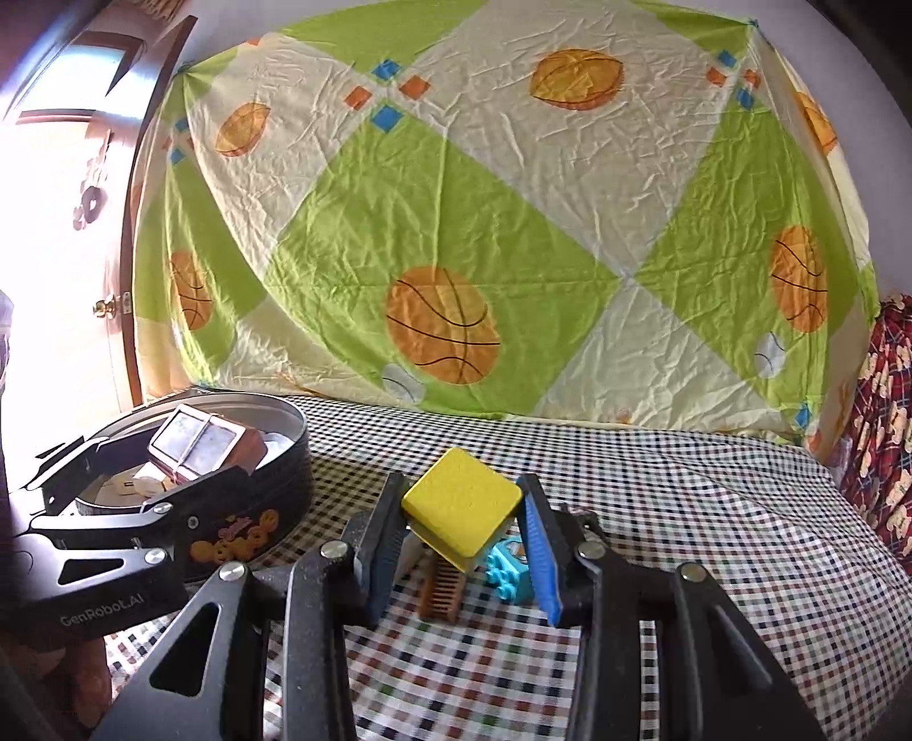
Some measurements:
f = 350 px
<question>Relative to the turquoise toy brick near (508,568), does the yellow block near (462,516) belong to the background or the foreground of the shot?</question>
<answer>the foreground</answer>
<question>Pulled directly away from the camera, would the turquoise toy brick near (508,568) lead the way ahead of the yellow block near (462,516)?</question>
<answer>yes</answer>
